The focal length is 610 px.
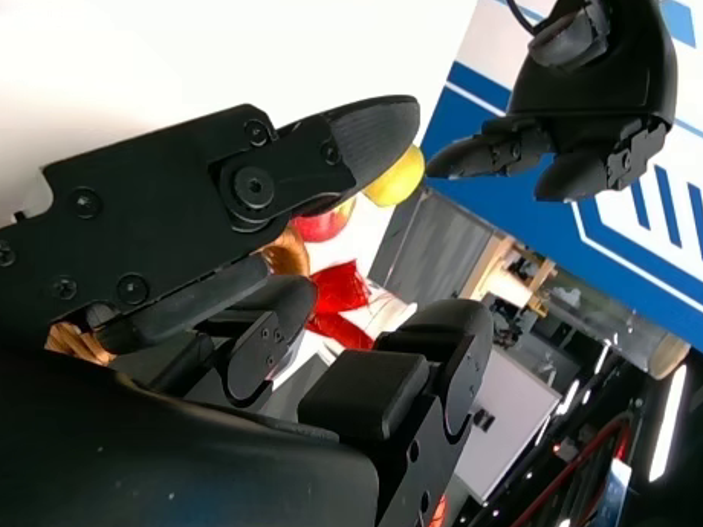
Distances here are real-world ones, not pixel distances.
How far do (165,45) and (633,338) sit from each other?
148.5 centimetres

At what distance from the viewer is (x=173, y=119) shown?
330 mm

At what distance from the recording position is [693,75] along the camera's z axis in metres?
0.96

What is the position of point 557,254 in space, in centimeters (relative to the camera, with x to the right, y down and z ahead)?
(44.7, -2.0, 129.5)

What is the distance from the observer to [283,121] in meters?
0.43

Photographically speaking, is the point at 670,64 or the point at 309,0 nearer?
the point at 670,64

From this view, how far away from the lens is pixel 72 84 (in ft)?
0.86

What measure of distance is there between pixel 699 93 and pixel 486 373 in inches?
42.31

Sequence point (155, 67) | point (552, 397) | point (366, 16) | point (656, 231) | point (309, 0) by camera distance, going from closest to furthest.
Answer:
point (155, 67), point (309, 0), point (366, 16), point (656, 231), point (552, 397)

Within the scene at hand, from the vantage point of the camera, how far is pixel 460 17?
60.9 cm

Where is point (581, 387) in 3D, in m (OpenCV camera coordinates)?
(2.320, 1.247, 5.899)

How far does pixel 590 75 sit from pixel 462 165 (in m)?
0.09

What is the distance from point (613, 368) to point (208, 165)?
6484mm

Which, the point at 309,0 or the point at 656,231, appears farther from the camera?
the point at 656,231

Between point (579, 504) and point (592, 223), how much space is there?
15.311 feet

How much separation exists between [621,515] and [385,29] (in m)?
5.15

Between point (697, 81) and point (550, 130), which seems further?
point (697, 81)

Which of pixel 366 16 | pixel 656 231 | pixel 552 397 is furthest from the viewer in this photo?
pixel 552 397

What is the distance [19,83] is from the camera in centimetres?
24.0

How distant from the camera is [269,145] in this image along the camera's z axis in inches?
3.53

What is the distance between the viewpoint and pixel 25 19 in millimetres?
228

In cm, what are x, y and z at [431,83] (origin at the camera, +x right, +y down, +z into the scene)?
(8.5, -19.0, 64.5)

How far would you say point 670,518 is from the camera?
13.417 feet
